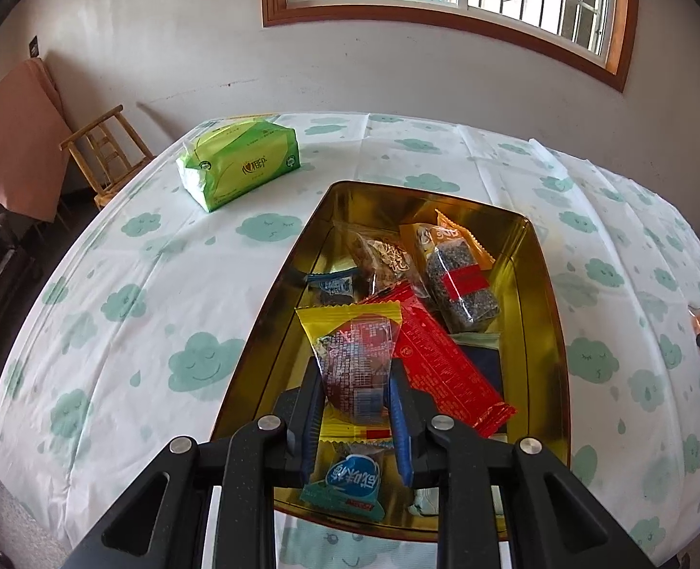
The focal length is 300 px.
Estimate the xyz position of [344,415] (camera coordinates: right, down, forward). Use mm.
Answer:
(-2, 51, 109)

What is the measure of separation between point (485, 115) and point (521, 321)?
112.9 centimetres

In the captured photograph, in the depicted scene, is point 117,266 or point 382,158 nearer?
point 117,266

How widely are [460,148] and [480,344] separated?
35.4 centimetres

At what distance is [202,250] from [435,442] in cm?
26.7

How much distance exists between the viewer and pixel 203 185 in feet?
0.92

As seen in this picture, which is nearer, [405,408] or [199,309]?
[405,408]

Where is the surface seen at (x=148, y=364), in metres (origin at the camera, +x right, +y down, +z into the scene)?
(-0.157, 0.061, 0.185)

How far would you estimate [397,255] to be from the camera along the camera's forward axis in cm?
21.6

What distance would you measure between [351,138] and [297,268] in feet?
1.03

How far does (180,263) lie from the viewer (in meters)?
0.25

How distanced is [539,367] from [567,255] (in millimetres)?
173

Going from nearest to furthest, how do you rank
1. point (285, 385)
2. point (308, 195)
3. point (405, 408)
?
1. point (405, 408)
2. point (285, 385)
3. point (308, 195)

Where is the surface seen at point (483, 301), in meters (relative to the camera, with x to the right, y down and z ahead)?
(0.085, 0.011, 0.176)

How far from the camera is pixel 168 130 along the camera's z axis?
3.859 ft

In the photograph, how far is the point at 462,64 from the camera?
2.759 feet

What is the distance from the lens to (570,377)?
0.18 meters

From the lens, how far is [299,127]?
1.515 ft

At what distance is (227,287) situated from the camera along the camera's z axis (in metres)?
0.23

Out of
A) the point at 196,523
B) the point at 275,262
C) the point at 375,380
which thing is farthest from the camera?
the point at 275,262

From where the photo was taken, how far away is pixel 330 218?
0.803 ft

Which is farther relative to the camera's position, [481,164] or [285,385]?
[481,164]

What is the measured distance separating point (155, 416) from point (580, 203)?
1.809 ft
